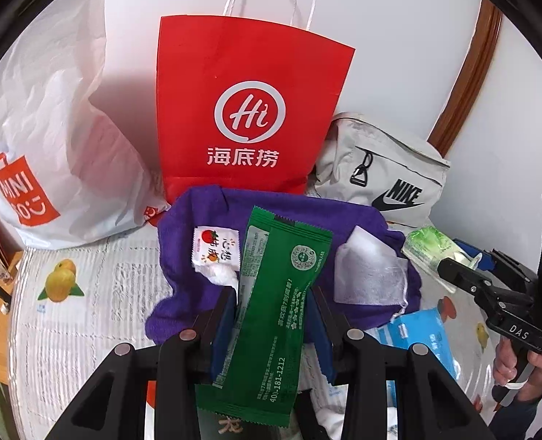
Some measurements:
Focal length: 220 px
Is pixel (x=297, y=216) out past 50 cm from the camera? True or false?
false
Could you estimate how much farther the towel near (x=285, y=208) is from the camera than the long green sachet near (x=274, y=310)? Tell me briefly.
Around 24.0 cm, I think.
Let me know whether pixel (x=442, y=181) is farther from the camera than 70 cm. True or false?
false
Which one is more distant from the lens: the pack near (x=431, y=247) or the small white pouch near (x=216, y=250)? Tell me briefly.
It's the small white pouch.
